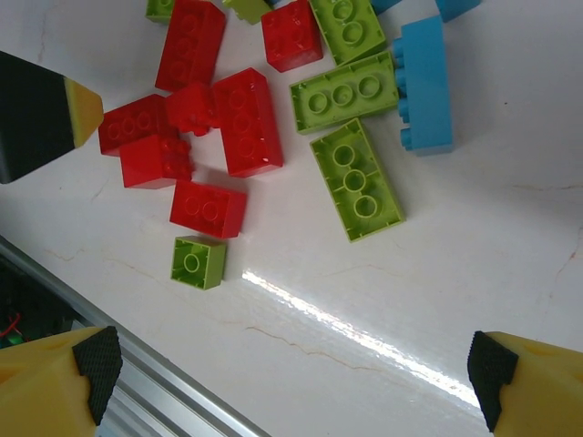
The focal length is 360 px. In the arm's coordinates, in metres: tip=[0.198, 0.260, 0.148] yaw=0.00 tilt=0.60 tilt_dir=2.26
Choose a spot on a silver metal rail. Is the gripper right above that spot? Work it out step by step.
Silver metal rail: pixel (155, 387)
Spot straight below the gripper: (382, 271)
Gap right in the image ~ -0.187 m
Gap up in the image ~ -0.111 m
Image right, in the arm's axes = (cos(yaw), sin(yaw)) = (cos(0.00), sin(0.00)) = (1.000, 0.000)
Image up, in the arm's axes = (-sin(yaw), cos(yaw)) = (0.000, 1.000)
Move = gap right * image right + gap up * image up = -0.187 * (1.000, 0.000) + (-0.111) * (0.000, 1.000) = (-0.187, -0.111) m
New position = tip + move = (0.198, 0.260) + (-0.187, -0.111) = (0.011, 0.149) m
Distance to move = sqrt((-0.187)**2 + (-0.111)**2) = 0.217 m
Lined up (within 0.02 m)? 0.217 >= 0.02, so no
